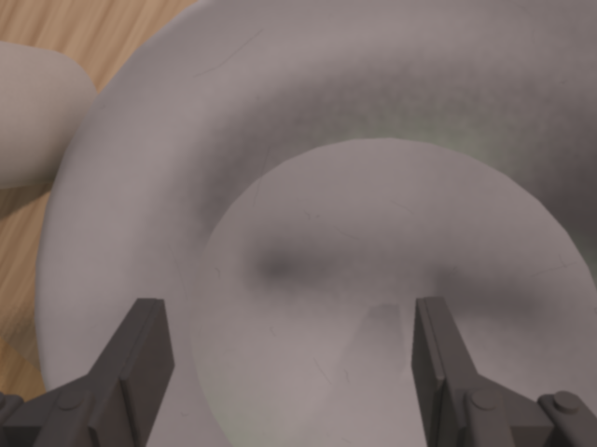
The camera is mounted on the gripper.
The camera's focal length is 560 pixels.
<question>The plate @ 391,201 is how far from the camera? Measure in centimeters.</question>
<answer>15.8 centimeters</answer>
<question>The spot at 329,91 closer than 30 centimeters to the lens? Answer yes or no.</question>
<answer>Yes</answer>
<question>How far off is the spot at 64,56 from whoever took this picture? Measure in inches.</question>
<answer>7.3 inches</answer>
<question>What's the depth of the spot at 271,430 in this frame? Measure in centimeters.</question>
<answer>18.2 centimeters</answer>
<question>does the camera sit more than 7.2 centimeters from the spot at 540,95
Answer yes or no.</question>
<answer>Yes</answer>
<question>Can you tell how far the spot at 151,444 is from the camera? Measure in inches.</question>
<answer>7.4 inches</answer>
